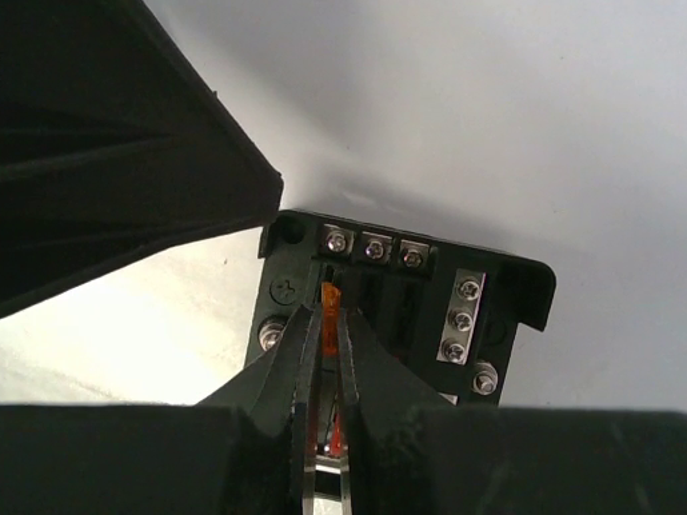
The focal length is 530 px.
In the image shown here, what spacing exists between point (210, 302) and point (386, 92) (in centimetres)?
9.5

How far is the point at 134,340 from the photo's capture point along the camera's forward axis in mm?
187

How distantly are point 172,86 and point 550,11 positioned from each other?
141 mm

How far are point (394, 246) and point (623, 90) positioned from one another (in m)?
0.100

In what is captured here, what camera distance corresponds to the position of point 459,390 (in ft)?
0.535

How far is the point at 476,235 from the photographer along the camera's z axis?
0.605ft

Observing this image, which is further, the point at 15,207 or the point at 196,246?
the point at 196,246

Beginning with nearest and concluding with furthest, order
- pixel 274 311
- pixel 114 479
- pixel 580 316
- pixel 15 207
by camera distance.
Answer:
pixel 114 479 < pixel 15 207 < pixel 274 311 < pixel 580 316

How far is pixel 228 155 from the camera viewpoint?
108 millimetres

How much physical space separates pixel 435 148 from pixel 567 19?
0.062m

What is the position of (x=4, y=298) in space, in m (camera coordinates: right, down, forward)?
(-0.056, 0.007, 0.085)

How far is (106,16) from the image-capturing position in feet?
0.259

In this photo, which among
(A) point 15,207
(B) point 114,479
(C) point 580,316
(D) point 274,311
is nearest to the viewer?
(B) point 114,479

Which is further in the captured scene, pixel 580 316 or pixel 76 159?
pixel 580 316

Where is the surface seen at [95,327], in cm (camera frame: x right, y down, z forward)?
(-8.9, 2.5, 18.6)

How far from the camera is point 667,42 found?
0.584 feet

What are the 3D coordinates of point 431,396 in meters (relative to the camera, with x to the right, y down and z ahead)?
(0.014, 0.022, 0.083)

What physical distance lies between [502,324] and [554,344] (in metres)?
0.035

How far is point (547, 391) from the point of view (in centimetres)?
19.2

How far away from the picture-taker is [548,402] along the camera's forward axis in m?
0.192

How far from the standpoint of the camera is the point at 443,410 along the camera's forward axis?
1.31 inches

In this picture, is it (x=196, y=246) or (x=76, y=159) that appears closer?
(x=76, y=159)
